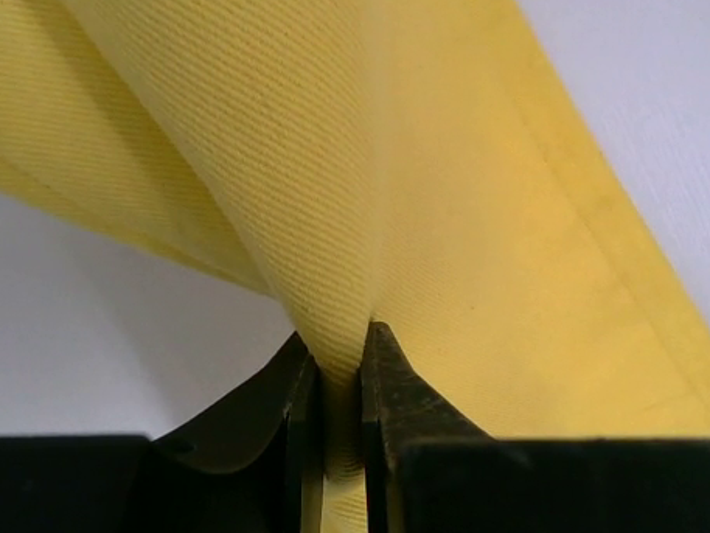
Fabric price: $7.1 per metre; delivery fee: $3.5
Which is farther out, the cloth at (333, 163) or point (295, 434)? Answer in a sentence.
Between the cloth at (333, 163) and point (295, 434), the one lying at greater depth is the cloth at (333, 163).

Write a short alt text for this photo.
A black gripper pinches a fold of yellow ribbed fabric above a pale surface.

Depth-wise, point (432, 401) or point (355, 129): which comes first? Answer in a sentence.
Comparing point (432, 401) and point (355, 129), the smaller distance from the camera belongs to point (432, 401).

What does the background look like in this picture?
It is a plain, pale surface in a whitish to light grey-lilac shade.

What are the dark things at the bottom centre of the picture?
The gripper's two black fingers

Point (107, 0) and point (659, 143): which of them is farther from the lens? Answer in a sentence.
Of point (107, 0) and point (659, 143), the one farther from the camera is point (659, 143).

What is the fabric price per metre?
$7.1 per metre

